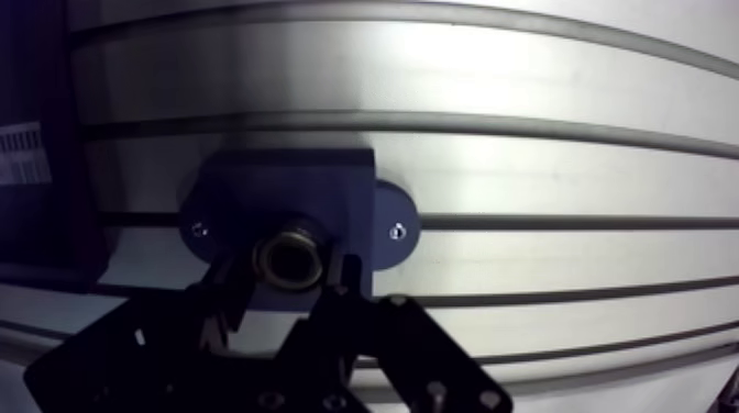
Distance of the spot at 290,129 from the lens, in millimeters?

That's 188mm.

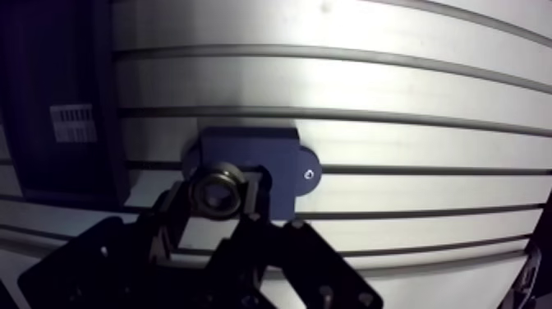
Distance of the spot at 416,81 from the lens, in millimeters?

That's 239mm.

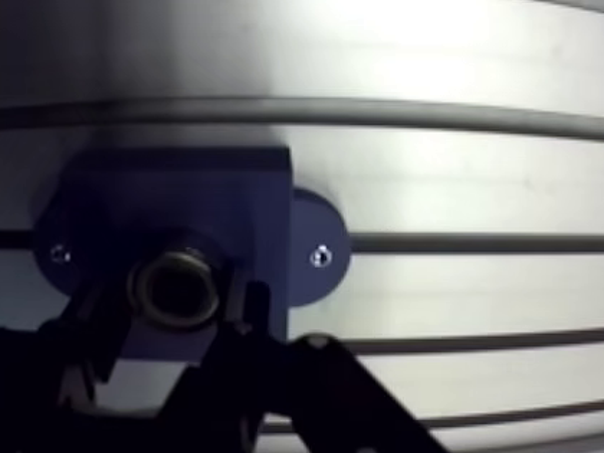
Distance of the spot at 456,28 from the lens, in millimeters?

That's 172mm.

